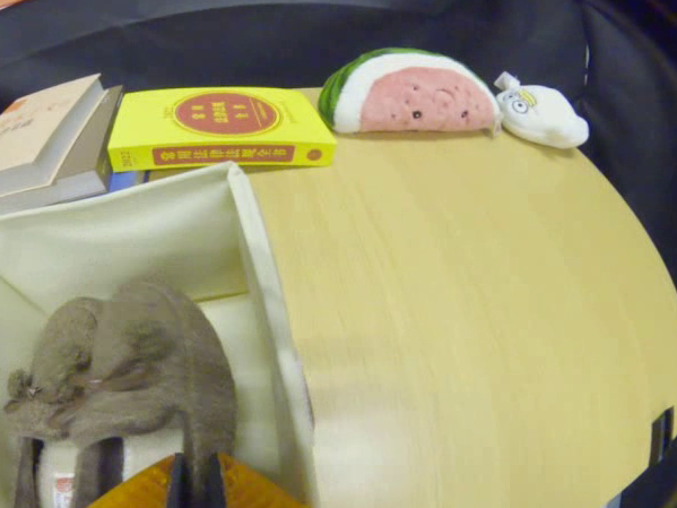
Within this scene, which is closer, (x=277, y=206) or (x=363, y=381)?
(x=363, y=381)

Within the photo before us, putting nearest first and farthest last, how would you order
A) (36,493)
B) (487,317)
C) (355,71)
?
(36,493) < (487,317) < (355,71)

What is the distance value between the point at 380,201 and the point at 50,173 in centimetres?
37.2

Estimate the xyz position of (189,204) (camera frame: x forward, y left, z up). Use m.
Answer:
(0.190, 0.081, 0.034)

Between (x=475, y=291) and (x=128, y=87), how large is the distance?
72.3 cm

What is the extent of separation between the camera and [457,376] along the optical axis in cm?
29.1

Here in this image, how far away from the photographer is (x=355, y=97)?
18.05 inches

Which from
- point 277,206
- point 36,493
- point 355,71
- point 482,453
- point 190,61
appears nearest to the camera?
point 36,493

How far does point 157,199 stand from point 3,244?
0.115 metres

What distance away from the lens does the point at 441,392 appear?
27.9cm

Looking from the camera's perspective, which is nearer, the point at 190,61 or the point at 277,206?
the point at 277,206

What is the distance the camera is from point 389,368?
0.941ft

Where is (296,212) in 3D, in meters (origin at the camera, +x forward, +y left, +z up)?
(0.394, 0.044, 0.052)

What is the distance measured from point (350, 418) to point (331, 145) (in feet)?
1.120

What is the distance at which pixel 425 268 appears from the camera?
0.367m

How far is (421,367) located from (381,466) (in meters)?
0.099

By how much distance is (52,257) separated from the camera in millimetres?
183

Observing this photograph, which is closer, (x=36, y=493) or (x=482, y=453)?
(x=36, y=493)

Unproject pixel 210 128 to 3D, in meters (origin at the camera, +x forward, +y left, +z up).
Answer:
(0.391, 0.137, 0.175)

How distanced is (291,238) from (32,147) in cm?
30.8

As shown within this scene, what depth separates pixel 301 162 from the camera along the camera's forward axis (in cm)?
43.8

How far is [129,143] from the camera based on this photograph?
1.113 feet

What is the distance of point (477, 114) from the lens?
0.517 m
